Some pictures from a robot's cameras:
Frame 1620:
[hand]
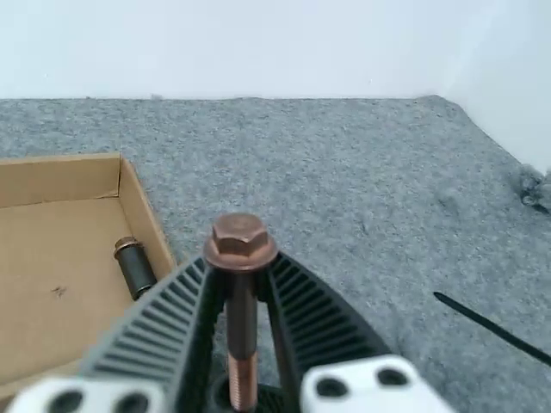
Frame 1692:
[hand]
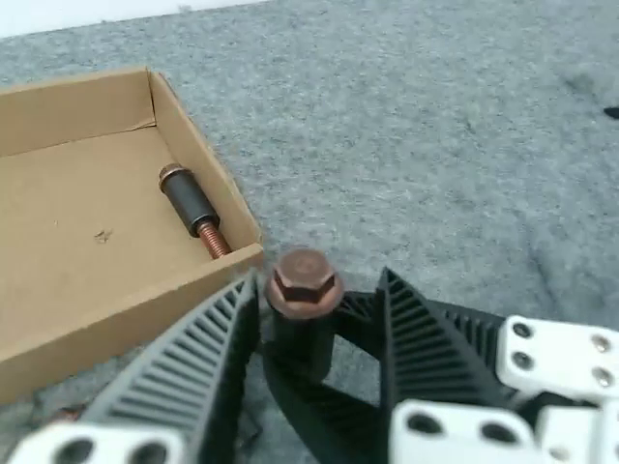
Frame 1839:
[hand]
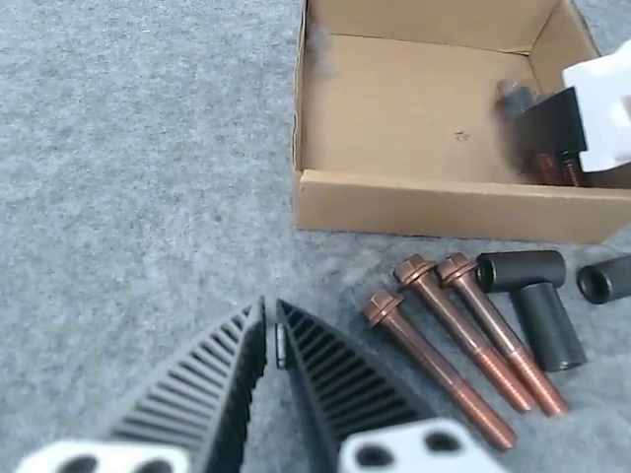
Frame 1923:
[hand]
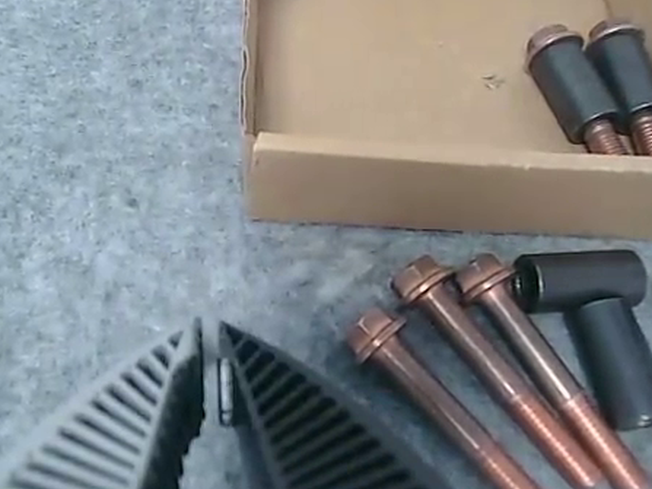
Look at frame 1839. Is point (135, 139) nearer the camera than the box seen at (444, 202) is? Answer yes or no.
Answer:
No
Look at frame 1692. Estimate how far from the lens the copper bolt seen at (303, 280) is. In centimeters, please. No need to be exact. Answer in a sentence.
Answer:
Seen from the camera, the copper bolt seen at (303, 280) lies at a depth of 11 centimeters.
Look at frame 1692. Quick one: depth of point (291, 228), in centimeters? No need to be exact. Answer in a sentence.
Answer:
From where the picture was taken, point (291, 228) is about 25 centimeters away.
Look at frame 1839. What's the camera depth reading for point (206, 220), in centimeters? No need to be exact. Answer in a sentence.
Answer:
Point (206, 220) lies at roughly 21 centimeters from the camera.
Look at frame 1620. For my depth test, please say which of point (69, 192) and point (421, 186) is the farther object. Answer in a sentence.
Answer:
Of point (69, 192) and point (421, 186), the more distant from the viewpoint is point (421, 186).
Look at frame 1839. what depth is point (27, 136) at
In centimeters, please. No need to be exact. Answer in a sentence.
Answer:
In camera coordinates, point (27, 136) has a depth of 23 centimeters.
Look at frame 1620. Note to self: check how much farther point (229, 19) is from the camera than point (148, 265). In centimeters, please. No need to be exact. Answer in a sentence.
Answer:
Relative to point (148, 265), point (229, 19) is further back by 14 centimeters.
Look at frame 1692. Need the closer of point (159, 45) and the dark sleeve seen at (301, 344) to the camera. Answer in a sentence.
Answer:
Between point (159, 45) and the dark sleeve seen at (301, 344), the lens is nearest to the dark sleeve seen at (301, 344).
